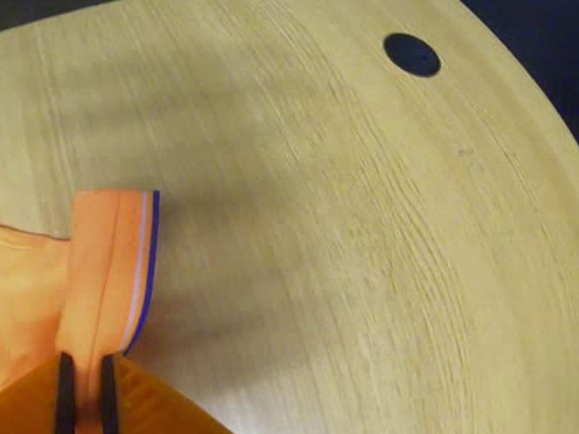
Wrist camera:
### Estimate depth: the table @ column 363, row 251.
11.0 inches

### Estimate the camera's range to pixel column 138, row 378.
4.8 inches

### hey which is further back, pixel column 318, row 369 or pixel column 350, row 141
pixel column 350, row 141

